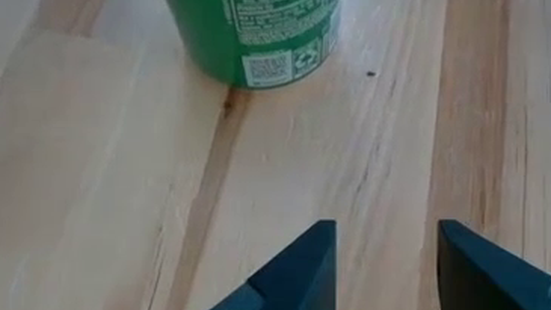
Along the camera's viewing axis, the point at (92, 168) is 19.6 centimetres out.
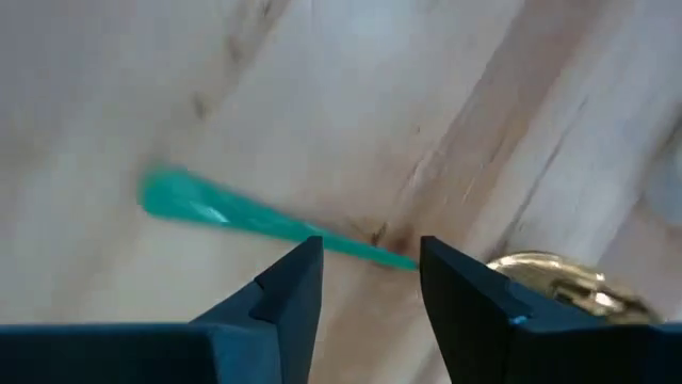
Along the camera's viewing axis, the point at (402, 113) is 13.9 centimetres out.
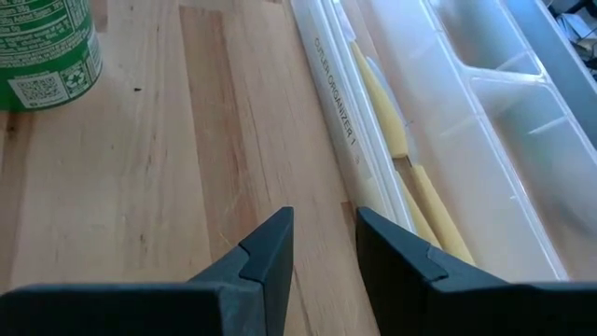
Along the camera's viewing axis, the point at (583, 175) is 24.9 centimetres out.
